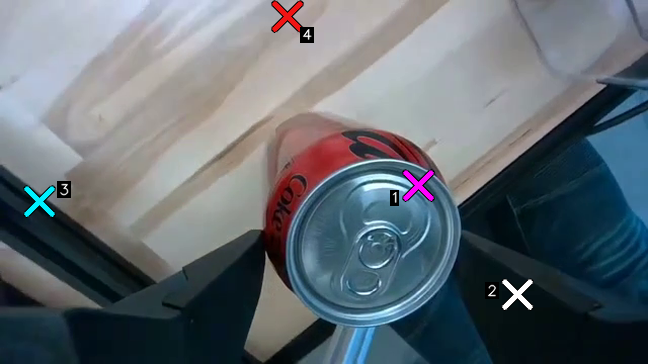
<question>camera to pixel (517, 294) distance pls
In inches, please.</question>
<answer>2.8 in.</answer>
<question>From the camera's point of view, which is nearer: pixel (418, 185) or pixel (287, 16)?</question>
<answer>Pixel (418, 185).</answer>
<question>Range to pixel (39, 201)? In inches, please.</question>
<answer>7.3 in.</answer>
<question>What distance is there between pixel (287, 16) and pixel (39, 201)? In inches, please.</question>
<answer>6.9 in.</answer>
